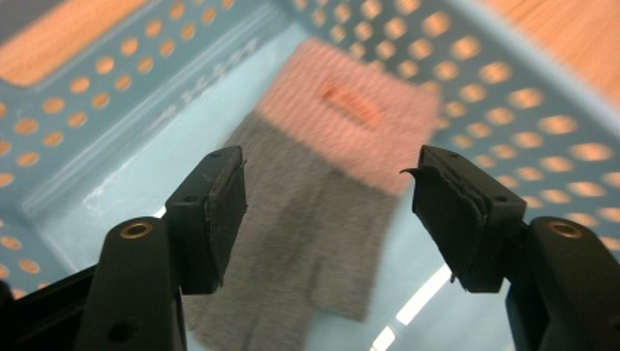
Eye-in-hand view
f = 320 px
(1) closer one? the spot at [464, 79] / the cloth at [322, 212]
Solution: The closer one is the spot at [464, 79].
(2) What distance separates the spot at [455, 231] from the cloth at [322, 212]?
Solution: ~8.0 centimetres
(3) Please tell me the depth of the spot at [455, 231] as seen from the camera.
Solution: Approximately 8.5 centimetres.
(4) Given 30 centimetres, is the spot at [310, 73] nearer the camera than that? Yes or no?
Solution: yes
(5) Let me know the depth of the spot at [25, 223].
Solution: Approximately 17.3 centimetres.
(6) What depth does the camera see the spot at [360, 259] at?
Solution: Estimated at 15.6 centimetres.
